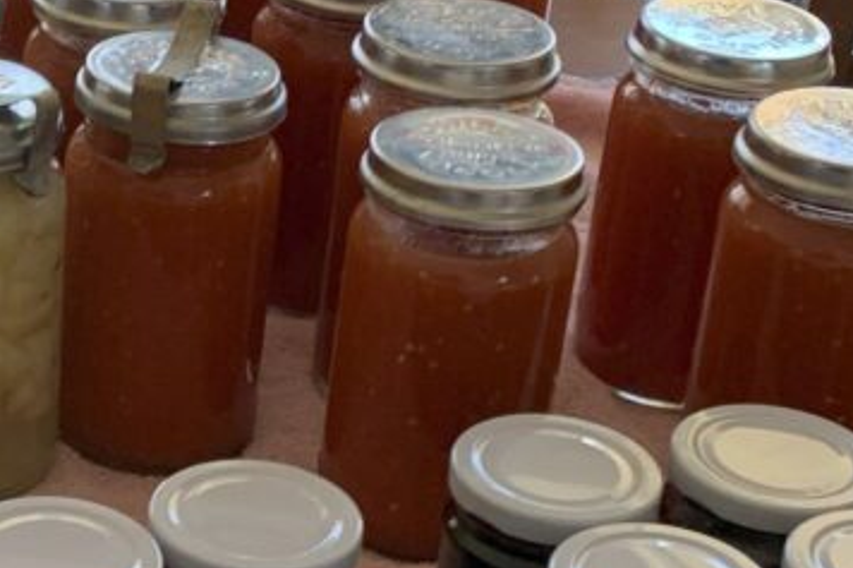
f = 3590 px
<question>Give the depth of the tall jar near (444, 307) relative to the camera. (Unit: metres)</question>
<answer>1.24</answer>
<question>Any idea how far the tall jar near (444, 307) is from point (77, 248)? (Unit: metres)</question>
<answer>0.14</answer>
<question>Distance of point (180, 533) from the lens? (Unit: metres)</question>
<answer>1.13</answer>
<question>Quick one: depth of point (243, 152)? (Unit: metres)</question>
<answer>1.27</answer>
